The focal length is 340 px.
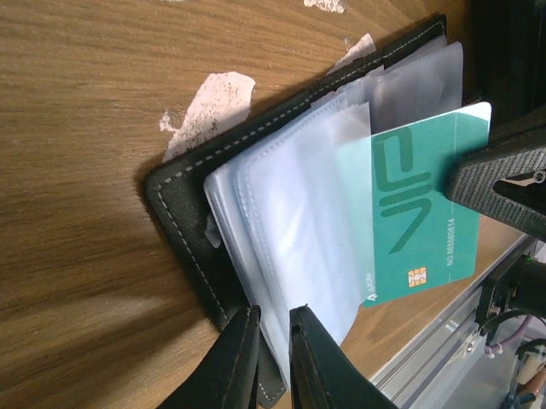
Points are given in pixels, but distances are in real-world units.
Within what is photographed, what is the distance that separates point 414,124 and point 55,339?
0.389 feet

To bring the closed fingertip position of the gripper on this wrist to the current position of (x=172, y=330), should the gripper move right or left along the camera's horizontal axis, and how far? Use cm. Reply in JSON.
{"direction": "left", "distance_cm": 2.9}

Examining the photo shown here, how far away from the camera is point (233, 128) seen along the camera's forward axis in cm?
9.2

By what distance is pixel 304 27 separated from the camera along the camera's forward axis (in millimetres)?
101

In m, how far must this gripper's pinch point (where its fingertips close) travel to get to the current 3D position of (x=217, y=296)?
0.019

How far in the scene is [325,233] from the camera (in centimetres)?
11.5

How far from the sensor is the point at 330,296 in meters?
0.125

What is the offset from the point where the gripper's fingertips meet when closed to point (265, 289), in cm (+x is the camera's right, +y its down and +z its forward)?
(-0.3, -1.0, 0.5)

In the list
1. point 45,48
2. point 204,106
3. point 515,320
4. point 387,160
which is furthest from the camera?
point 515,320

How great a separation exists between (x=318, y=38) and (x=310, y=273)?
76 millimetres

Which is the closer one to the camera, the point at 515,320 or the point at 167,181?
the point at 167,181

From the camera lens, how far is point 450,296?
27.5cm

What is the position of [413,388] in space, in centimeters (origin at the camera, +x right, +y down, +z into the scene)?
(11.2, 14.3, 26.2)

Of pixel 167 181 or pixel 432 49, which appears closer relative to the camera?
pixel 167 181

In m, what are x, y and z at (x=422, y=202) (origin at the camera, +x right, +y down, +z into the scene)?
(0.057, -0.002, 0.127)

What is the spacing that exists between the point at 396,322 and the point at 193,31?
0.196 meters

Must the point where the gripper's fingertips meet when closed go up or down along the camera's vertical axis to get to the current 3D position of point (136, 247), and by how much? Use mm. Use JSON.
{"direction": "up", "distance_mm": 24}

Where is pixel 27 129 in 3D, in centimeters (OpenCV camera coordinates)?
(-4.6, -1.5, 6.2)

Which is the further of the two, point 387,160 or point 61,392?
point 387,160

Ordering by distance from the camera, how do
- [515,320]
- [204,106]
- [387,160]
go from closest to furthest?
[204,106], [387,160], [515,320]

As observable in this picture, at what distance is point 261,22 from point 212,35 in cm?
1.7

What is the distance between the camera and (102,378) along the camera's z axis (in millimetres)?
84

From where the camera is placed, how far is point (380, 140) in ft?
0.376

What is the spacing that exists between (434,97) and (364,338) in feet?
0.414

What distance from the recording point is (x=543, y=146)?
10.7 cm

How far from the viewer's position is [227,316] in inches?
4.02

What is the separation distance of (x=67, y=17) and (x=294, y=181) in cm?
6.4
